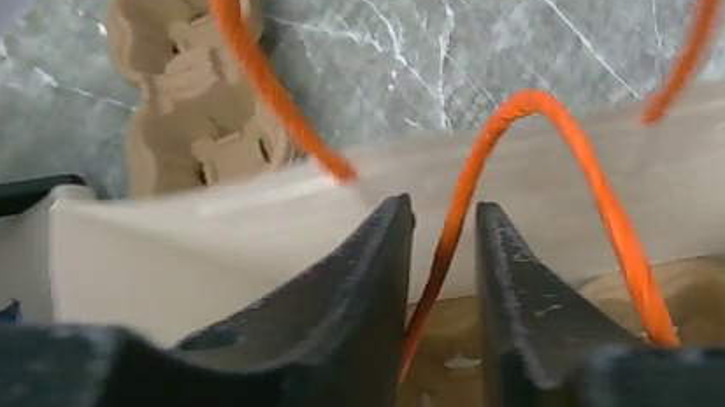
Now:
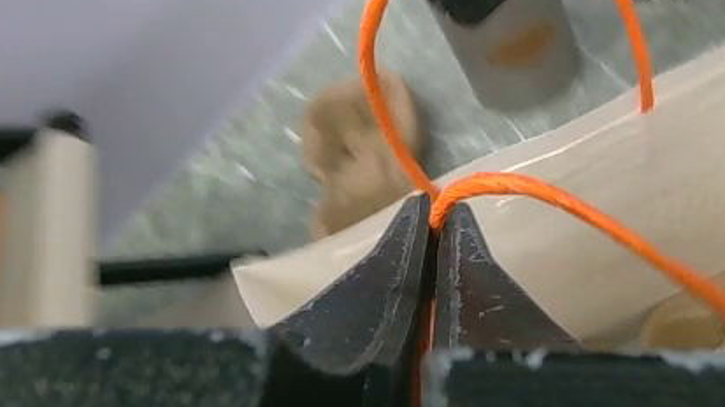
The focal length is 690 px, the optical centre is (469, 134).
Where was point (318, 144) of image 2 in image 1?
[130, 38]
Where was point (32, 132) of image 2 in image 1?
out of view
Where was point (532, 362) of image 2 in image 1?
on the gripper
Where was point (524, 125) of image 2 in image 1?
[386, 5]
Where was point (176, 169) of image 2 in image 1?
out of view
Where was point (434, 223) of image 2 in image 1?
on the gripper
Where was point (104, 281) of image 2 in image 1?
out of view
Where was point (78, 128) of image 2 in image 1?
out of view
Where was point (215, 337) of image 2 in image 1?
on the gripper
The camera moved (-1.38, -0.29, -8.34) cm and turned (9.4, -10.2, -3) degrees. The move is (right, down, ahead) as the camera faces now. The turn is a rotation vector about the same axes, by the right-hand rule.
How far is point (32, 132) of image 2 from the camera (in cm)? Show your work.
Match in image 1: out of view, so can't triangulate
Depth by eye ≈ 41.7 cm
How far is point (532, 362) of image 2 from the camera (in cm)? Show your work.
Match in image 1: it moves with the camera, so can't triangulate
Depth by eye ≈ 3.4 cm
